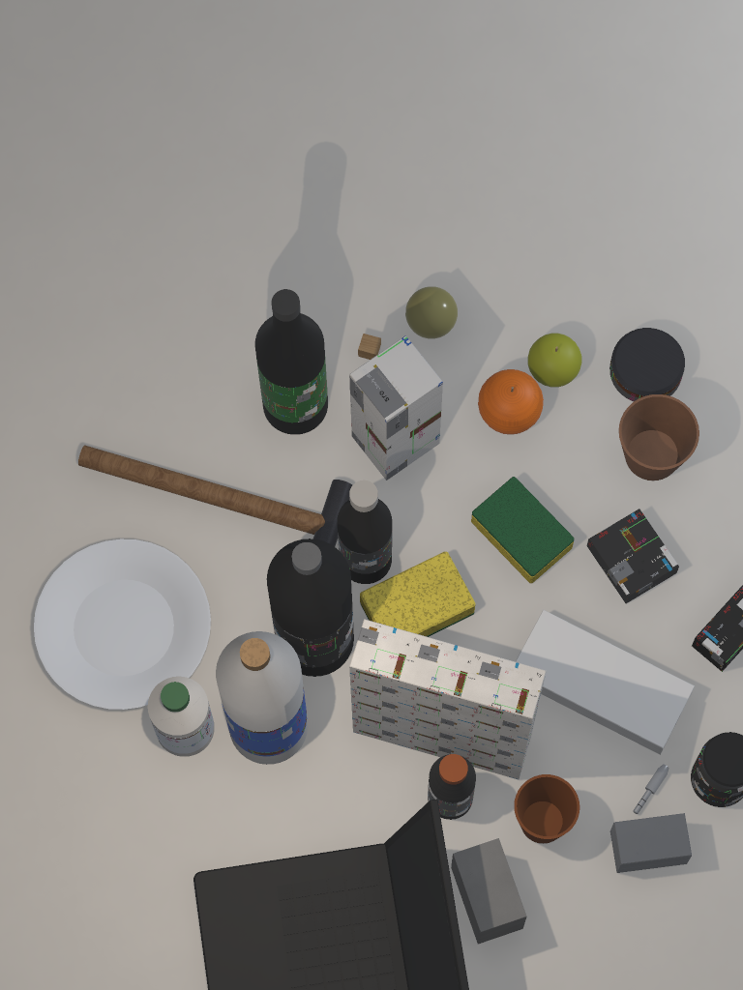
Find the distance between the box at column 606, row 682 and the block at column 488, row 890.
Answer: about 0.9 ft
What distance separates the box at column 606, row 682 from the camera?
Answer: about 9.2 ft
Check whether the distance from the camera to the block at column 488, row 890 is below 16 ft.
Answer: yes
